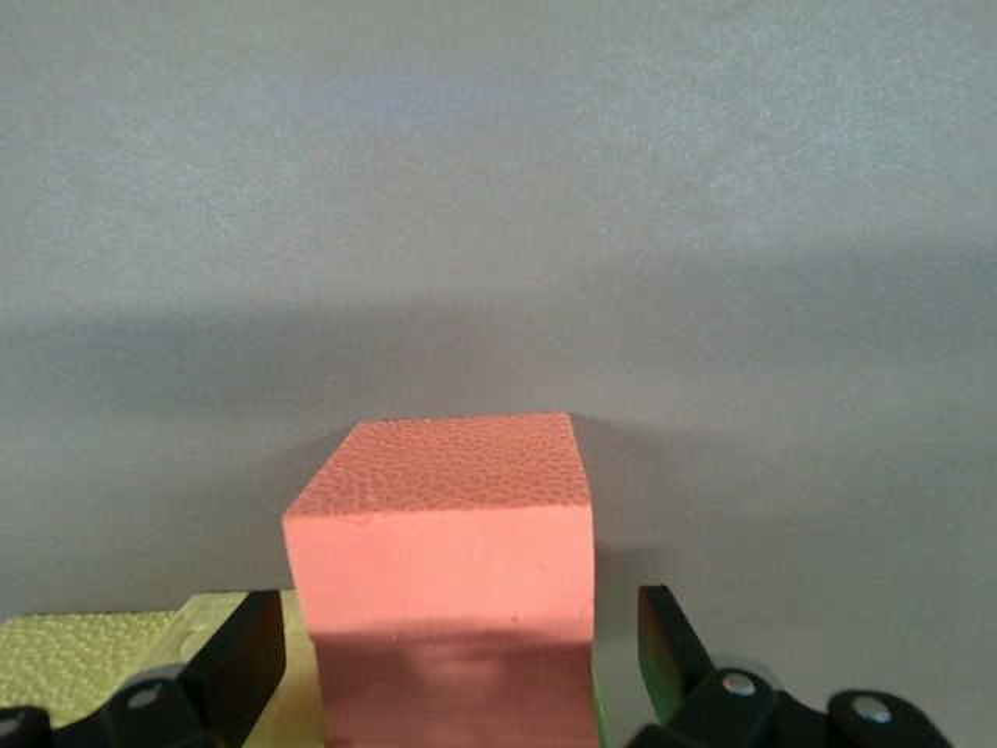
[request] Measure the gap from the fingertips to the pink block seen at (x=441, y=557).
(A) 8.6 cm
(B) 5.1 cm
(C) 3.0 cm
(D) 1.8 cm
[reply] (B) 5.1 cm
